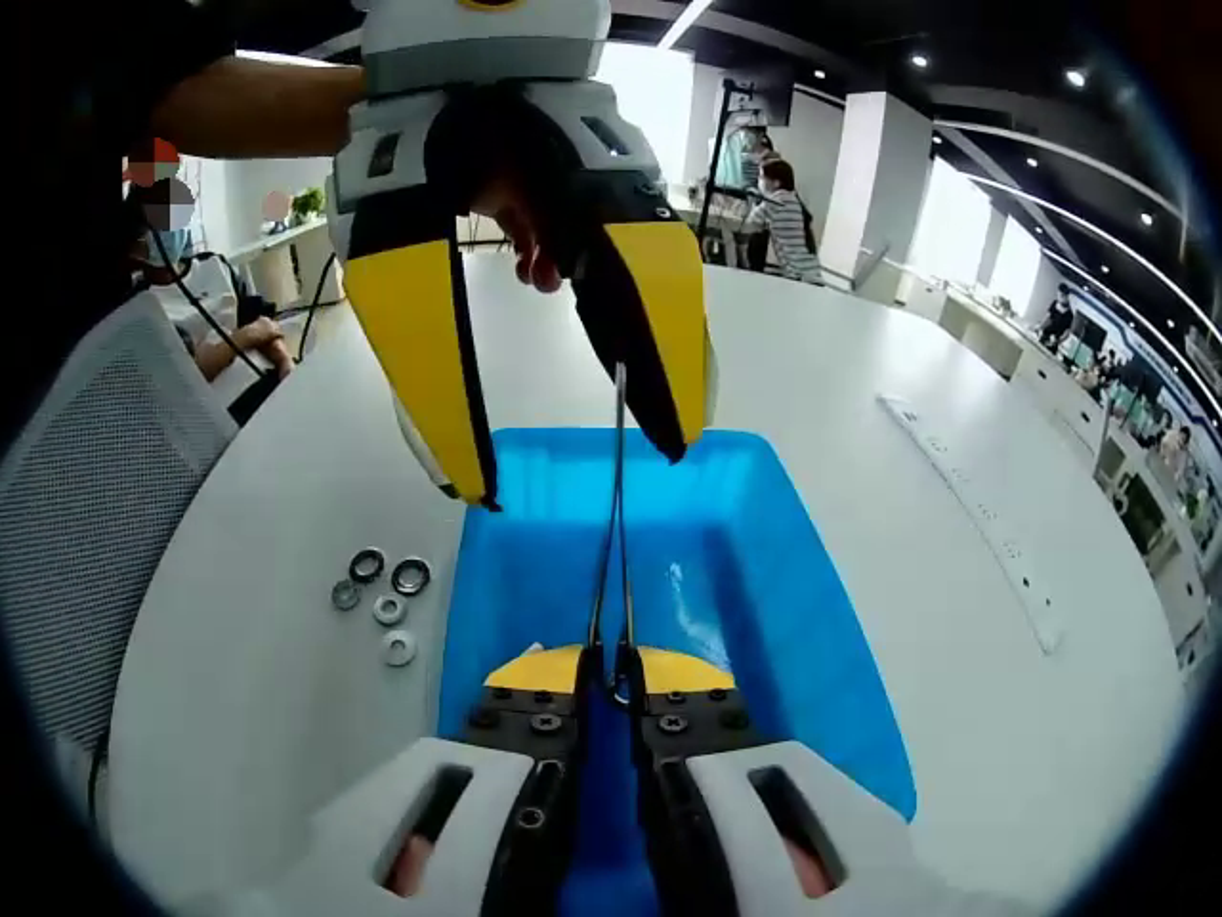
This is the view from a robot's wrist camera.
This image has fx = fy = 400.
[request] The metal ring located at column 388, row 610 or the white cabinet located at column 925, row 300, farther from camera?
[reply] white cabinet
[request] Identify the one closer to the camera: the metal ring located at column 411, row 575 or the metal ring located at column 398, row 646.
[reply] metal ring located at column 398, row 646
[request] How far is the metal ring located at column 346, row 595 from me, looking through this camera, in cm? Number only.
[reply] 14.5
